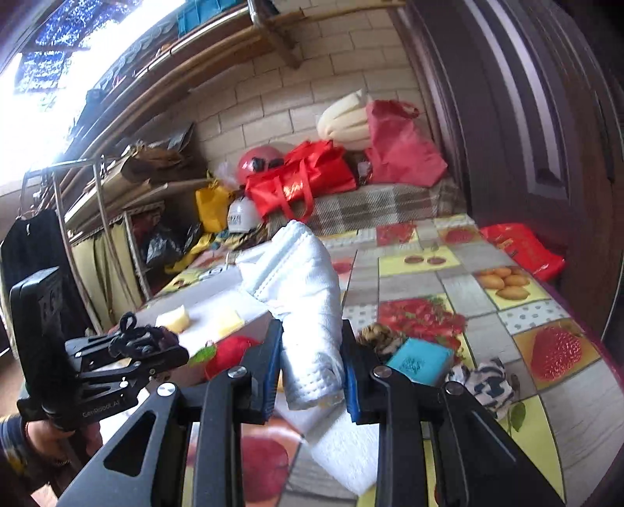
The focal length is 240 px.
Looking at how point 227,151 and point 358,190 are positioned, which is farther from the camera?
point 227,151

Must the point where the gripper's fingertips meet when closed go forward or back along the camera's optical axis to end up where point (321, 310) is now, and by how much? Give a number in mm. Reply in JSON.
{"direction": "back", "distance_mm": 21}

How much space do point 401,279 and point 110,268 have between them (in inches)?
60.60

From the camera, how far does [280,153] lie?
0.98m

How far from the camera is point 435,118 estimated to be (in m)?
0.73

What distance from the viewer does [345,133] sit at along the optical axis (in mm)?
802

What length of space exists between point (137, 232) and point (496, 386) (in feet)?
4.64

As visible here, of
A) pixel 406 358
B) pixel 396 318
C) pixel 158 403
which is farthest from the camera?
pixel 396 318

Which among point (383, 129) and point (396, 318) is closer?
point (396, 318)

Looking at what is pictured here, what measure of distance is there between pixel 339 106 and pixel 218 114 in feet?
2.52

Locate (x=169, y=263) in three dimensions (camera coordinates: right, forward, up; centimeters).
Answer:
(-72.2, 109.1, 0.7)

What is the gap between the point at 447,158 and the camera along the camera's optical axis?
2.446 feet

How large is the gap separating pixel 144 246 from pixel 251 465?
125.1 centimetres

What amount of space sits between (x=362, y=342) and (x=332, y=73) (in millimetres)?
1234

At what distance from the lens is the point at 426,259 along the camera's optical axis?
17.00 inches

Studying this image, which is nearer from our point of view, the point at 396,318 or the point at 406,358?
the point at 406,358

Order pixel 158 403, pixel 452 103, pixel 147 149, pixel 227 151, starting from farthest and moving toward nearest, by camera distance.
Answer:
pixel 227 151 → pixel 147 149 → pixel 452 103 → pixel 158 403

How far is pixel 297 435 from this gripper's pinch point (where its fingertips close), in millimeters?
115

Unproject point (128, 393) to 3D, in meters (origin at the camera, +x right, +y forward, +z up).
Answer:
(-0.123, 0.112, -0.088)

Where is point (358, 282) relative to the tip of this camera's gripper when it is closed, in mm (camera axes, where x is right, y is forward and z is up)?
(86, 292, 5)

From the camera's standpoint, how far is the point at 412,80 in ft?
2.73

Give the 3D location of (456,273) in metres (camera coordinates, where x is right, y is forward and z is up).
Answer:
(0.246, 0.350, -0.015)

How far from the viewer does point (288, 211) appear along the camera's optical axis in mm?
836

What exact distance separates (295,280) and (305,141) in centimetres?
87.8

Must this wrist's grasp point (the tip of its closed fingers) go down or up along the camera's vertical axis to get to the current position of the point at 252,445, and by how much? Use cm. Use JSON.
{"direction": "down", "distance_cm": 12.0}

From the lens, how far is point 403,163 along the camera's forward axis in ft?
2.25

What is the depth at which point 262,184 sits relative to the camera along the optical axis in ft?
2.86
